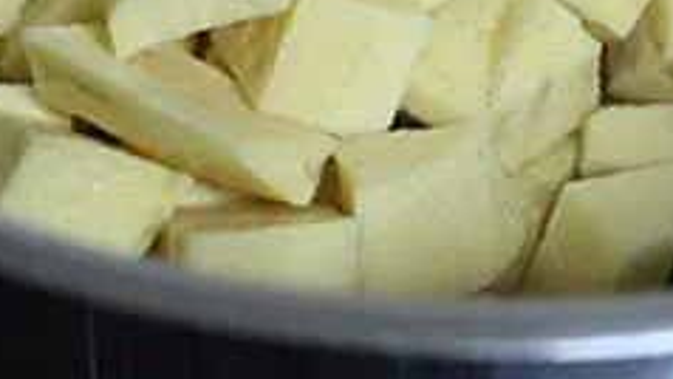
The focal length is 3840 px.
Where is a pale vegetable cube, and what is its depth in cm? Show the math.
Pixel: (179, 114)
Edges: (26, 43), (320, 176)
Size in the image = √((320 − 26)² + (176 − 43)²) = 323 px
True size ≈ 3.6 cm
Distance = focal length × true size ÷ size in the image = 3840 × 3.6 ÷ 323 = 42.8 cm
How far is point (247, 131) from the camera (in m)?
0.427
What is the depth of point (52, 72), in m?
0.434
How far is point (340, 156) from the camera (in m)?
0.436
